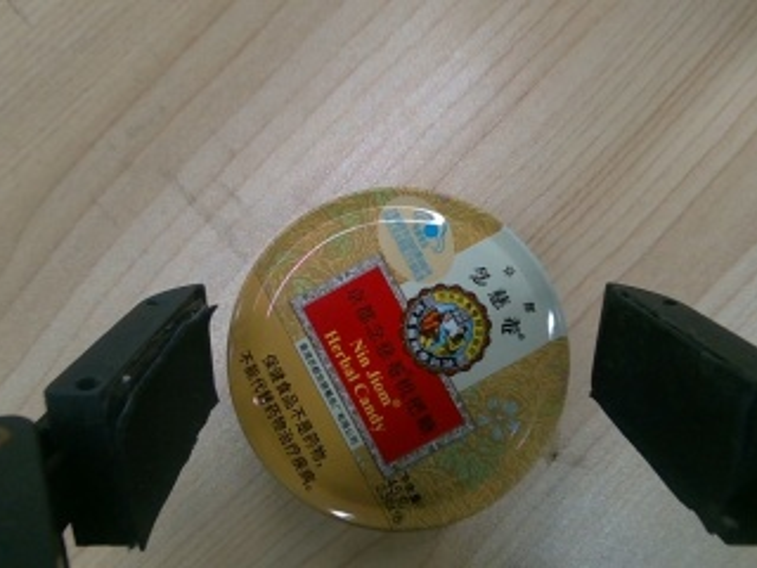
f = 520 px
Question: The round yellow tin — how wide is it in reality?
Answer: 65 mm.

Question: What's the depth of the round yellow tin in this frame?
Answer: 100 mm.

